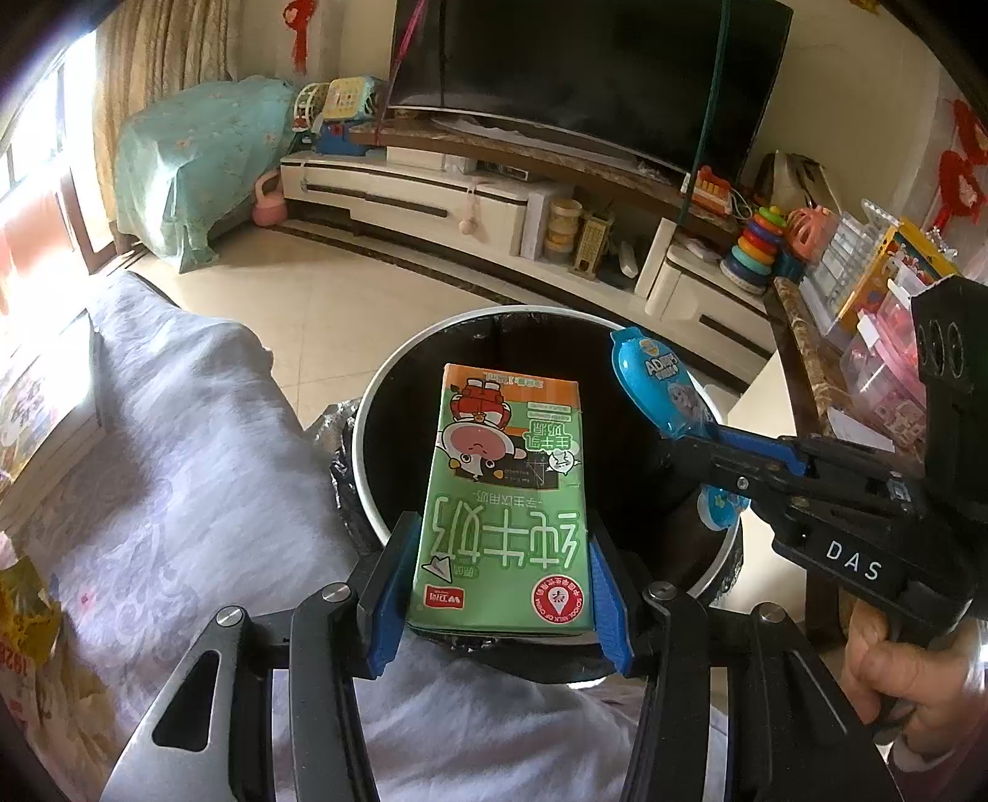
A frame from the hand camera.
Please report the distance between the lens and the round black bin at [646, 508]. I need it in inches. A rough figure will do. 9
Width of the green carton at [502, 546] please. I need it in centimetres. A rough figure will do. 5
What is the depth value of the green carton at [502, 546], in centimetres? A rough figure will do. 10
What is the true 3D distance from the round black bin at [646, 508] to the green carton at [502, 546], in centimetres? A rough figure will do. 17
